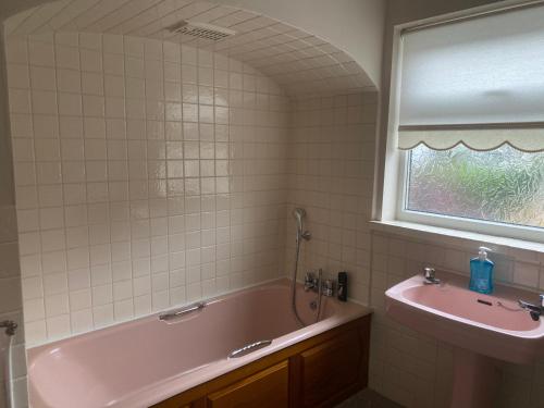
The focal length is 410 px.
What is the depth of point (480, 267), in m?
1.846
